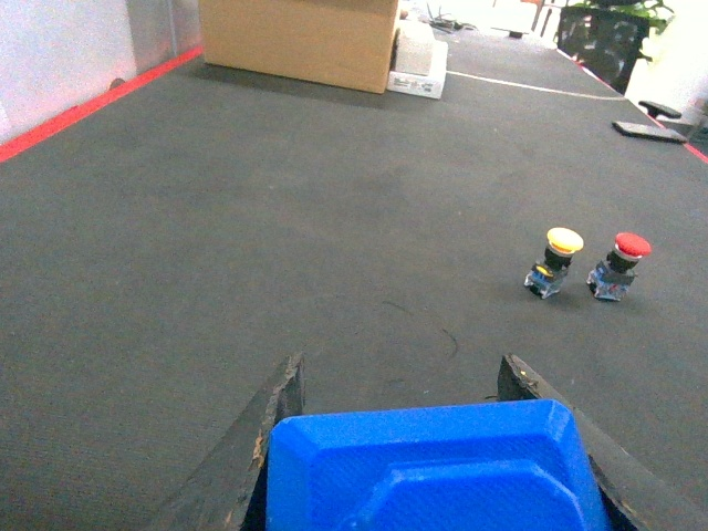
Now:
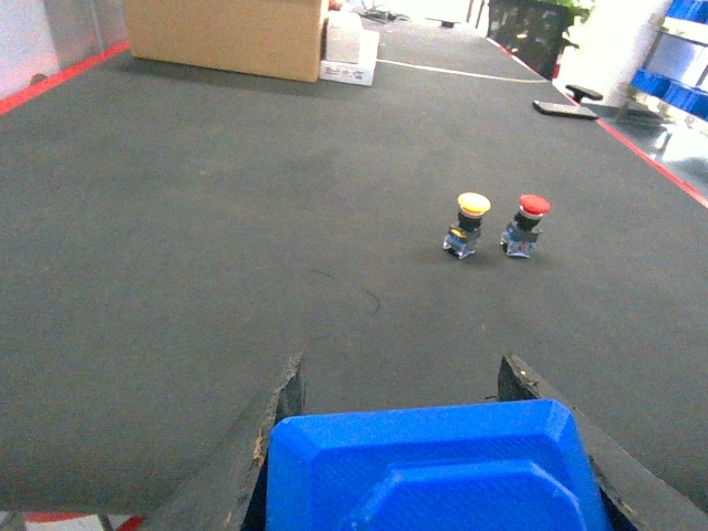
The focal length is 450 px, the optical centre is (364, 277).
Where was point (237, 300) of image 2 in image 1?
[306, 331]
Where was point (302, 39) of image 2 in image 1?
[374, 49]
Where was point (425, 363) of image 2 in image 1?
hidden
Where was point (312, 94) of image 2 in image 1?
[380, 106]
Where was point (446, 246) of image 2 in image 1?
[527, 282]
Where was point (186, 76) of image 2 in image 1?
[256, 84]
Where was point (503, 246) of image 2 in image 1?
[591, 286]
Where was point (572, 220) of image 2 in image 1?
[664, 259]
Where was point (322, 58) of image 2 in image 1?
[391, 68]
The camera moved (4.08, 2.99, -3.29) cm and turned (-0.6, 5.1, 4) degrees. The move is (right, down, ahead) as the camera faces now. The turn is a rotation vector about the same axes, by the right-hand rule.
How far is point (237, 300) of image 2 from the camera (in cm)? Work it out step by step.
In image 1: (306, 331)
Lens distortion: small
With the camera's turn undone = (306, 331) rotated by (0.6, -5.1, -4) degrees = (269, 332)
Shift in x = 269 − 237 = 32 px
Pixels from centre = 269 − 364 = -95 px
Depth = (focal length × move right − pixels from centre × move ahead) / shift = (450 × 4.08 − (-95) × (-3.29)) / 32 = (1836 − 312.55) / 32 = 1523.45 / 32 = 47.6 cm
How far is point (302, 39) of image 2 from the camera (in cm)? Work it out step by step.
In image 1: (374, 49)
Lens distortion: small
With the camera's turn undone = (374, 49) rotated by (0.6, -5.1, -4) degrees = (318, 43)
Shift in x = 318 − 302 = 16 px
Pixels from centre = 318 − 364 = -46 px
Depth = (focal length × move right − pixels from centre × move ahead) / shift = (450 × 4.08 − (-46) × (-3.29)) / 16 = (1836 − 151.34) / 16 = 1684.66 / 16 = 105.3 cm
